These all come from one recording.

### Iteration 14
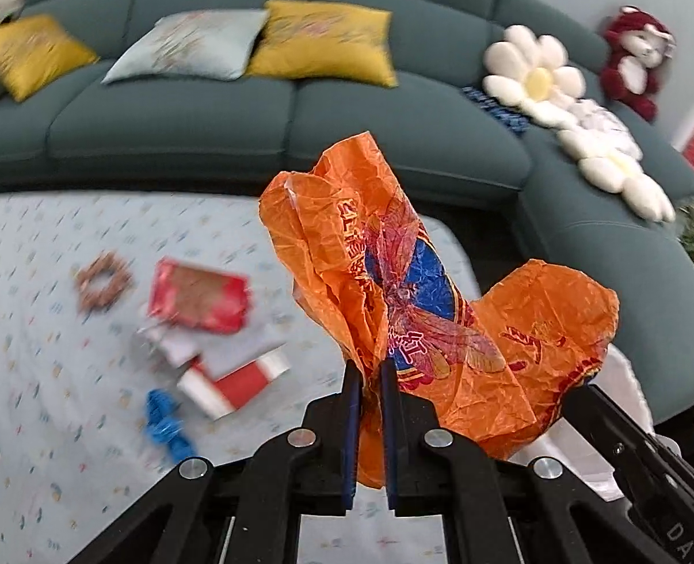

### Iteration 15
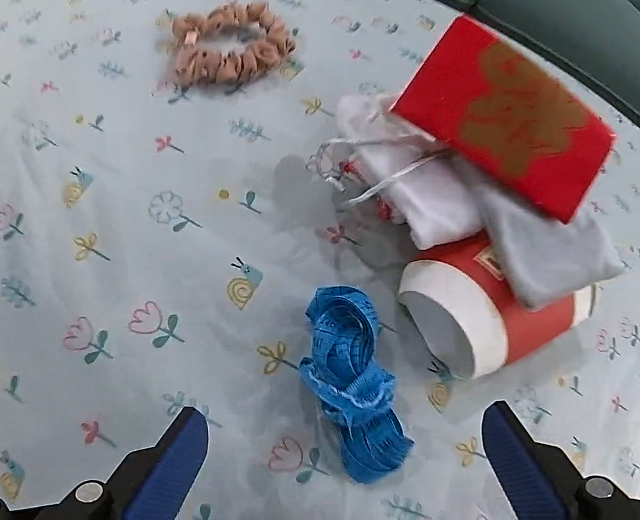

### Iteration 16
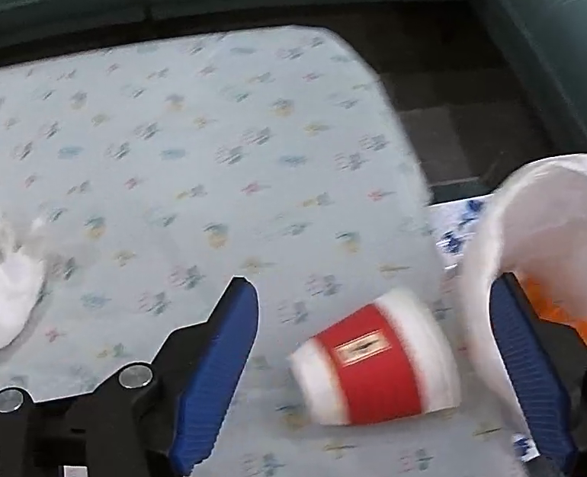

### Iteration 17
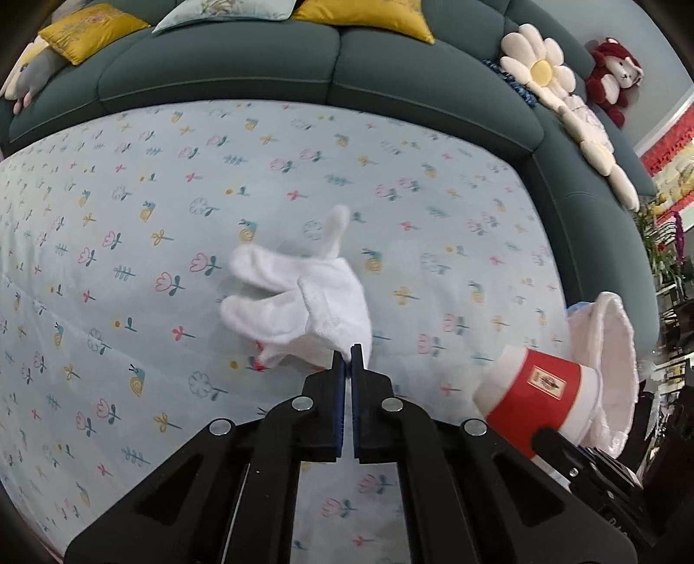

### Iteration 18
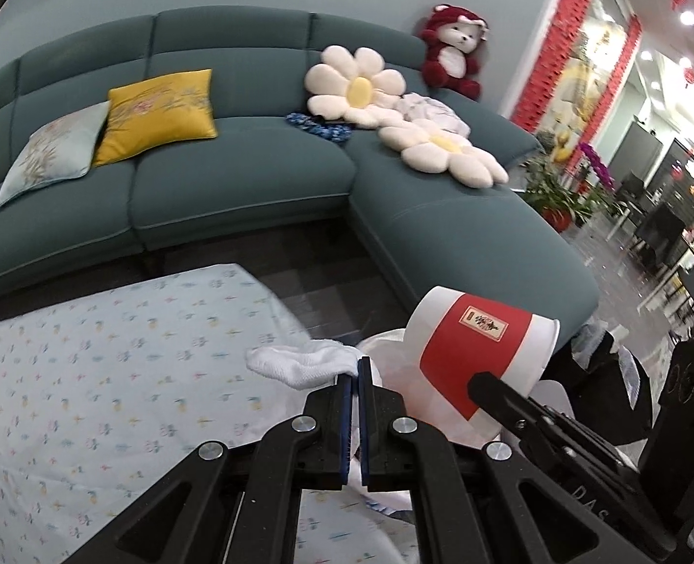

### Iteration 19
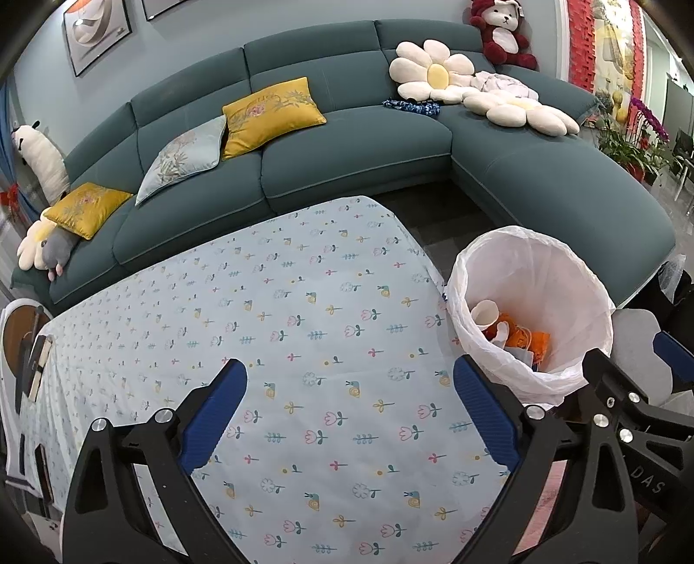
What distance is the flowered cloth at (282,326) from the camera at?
Roughly 34.2 centimeters.

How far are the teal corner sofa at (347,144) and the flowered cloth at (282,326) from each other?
Around 70.5 centimeters.

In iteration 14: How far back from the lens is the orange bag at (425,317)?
I'd say 14.8 centimeters.

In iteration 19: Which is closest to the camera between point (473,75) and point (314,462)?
Going with point (314,462).

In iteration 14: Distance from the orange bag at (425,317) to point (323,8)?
I get 119.1 centimeters.

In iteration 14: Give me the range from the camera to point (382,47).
I'd say 93.4 centimeters.

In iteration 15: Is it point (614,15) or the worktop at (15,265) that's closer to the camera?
The worktop at (15,265).

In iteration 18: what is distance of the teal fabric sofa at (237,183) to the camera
77.3 centimeters.

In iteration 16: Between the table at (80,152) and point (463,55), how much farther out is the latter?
Depth difference is 70.3 centimeters.

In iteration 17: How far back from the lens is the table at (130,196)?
I'd estimate 17.2 centimeters.

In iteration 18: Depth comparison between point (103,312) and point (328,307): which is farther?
I think point (328,307).

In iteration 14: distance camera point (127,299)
Its depth is about 35.7 centimeters.

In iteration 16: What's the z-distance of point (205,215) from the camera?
Close to 35.3 centimeters.

